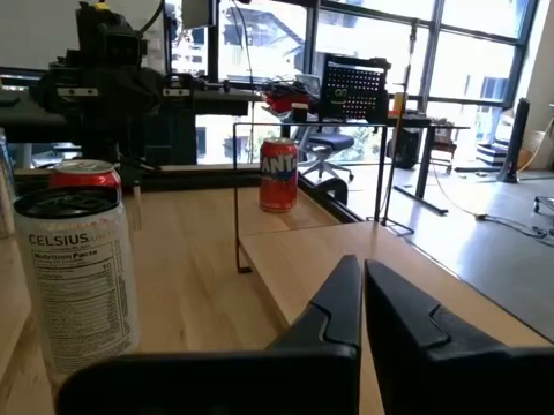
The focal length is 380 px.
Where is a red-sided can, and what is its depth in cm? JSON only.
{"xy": [277, 195], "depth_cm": 63.7}
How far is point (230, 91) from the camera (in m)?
1.145
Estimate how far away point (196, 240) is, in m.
0.528
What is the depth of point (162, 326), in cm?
35.5
